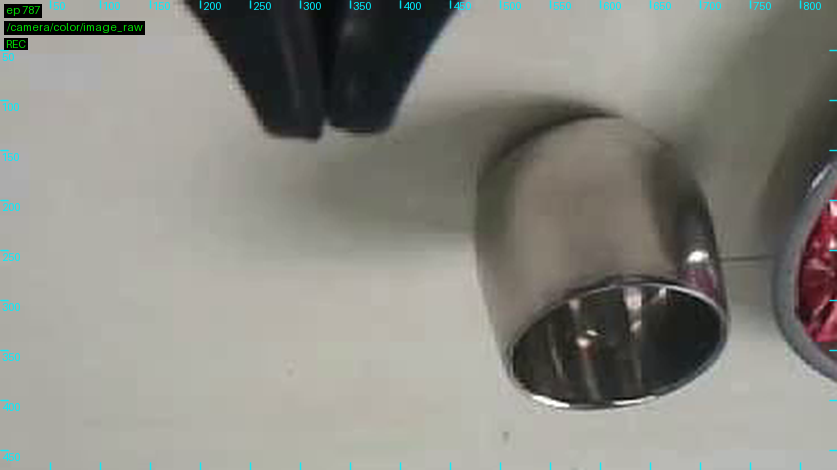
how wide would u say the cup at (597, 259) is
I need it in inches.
Probably around 3 in.
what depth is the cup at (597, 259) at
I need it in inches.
Roughly 12 in from the viewpoint.
